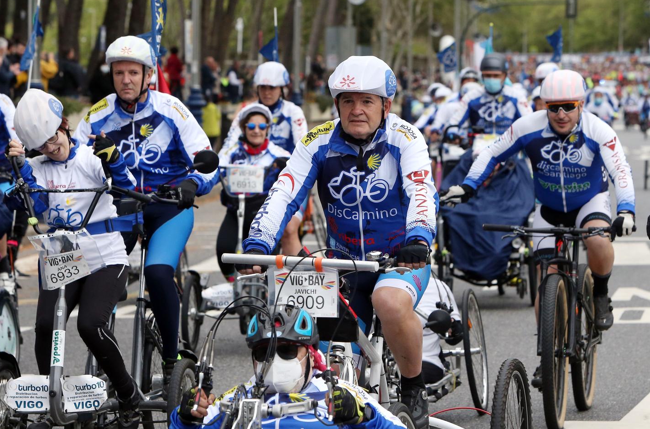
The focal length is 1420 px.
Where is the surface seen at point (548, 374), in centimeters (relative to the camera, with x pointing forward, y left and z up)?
(716, -113, -81)

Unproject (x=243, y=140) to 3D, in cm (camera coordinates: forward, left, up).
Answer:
(1089, 62, 57)

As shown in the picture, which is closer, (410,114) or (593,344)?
(593,344)

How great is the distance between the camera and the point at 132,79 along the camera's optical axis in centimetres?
737

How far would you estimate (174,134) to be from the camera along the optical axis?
7.56m

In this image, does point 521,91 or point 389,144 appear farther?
point 521,91

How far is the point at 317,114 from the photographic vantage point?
4432 cm

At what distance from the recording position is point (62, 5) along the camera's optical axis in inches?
1661

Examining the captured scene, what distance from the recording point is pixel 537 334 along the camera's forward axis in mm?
7305

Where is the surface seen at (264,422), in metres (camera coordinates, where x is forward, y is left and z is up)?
(4.32, 0.18, -0.63)

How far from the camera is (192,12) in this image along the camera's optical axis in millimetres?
28096

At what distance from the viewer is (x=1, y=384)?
260 inches

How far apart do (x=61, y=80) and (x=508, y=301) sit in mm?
13445

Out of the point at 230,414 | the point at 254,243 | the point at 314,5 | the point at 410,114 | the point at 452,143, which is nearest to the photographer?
the point at 230,414

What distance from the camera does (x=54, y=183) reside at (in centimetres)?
681

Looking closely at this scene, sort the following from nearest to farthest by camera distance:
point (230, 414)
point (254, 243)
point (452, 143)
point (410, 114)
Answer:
1. point (230, 414)
2. point (254, 243)
3. point (452, 143)
4. point (410, 114)

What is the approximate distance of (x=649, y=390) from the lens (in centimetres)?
854

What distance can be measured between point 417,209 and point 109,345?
5.97 ft

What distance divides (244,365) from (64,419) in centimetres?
323

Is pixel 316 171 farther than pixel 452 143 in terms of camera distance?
No

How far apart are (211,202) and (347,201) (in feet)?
60.2

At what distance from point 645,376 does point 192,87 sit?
18.5 metres

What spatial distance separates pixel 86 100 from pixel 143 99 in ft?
66.5
